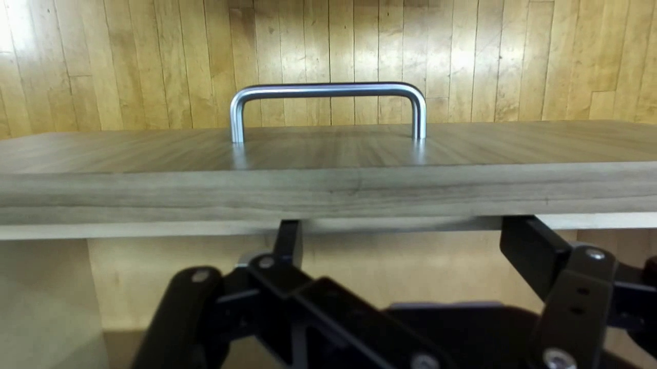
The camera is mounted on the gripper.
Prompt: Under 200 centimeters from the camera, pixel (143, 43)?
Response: yes

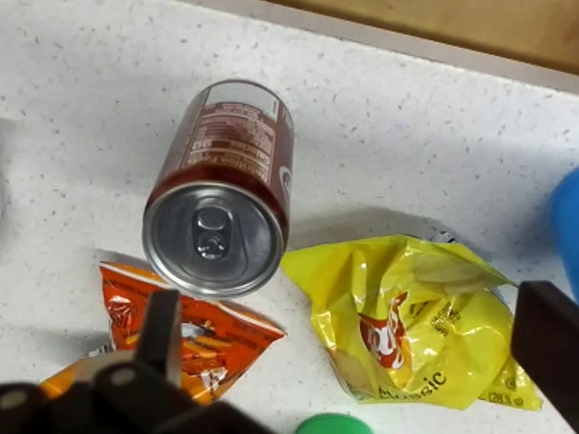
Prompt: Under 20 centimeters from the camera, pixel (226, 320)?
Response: no

